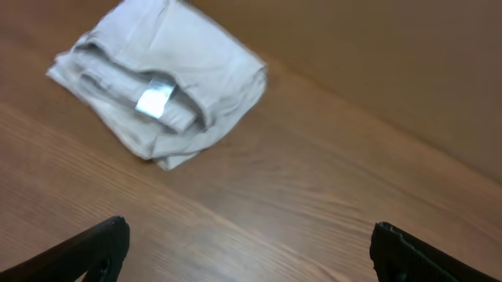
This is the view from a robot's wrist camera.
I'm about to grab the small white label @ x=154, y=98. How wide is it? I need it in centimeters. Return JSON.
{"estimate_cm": 3.8}
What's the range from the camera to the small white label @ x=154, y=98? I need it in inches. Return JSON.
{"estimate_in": 15.2}
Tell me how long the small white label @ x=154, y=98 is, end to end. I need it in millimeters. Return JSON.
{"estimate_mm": 66}
